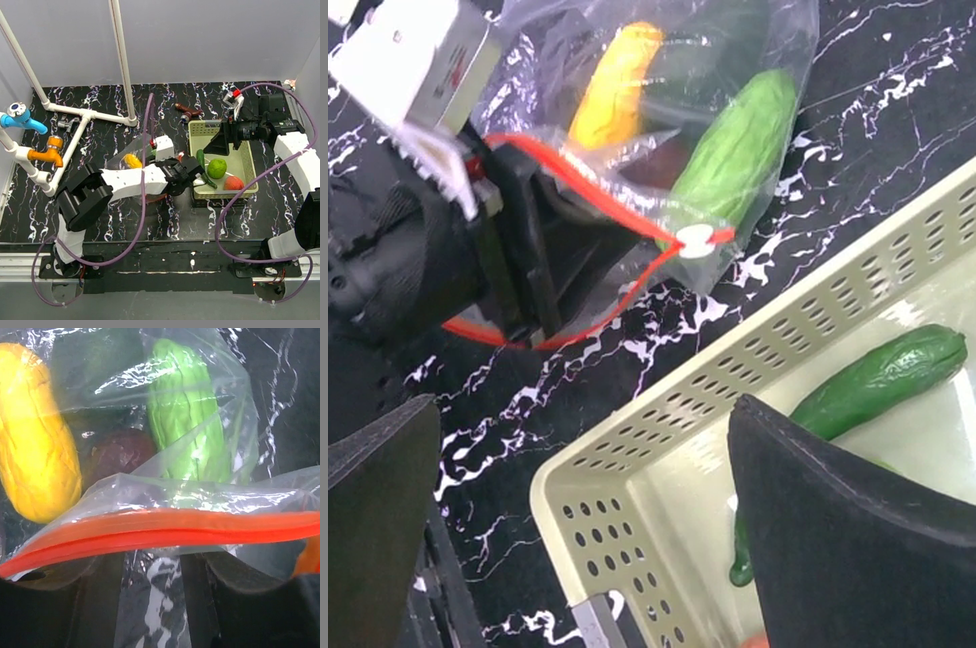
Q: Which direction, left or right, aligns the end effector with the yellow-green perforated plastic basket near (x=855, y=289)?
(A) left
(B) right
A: B
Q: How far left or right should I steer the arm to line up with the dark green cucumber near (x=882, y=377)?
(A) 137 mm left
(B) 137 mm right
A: B
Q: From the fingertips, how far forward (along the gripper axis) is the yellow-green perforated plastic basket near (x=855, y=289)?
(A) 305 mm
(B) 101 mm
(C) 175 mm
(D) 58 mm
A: B
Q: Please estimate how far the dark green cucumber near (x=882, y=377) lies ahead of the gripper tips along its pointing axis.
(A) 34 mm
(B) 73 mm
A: B
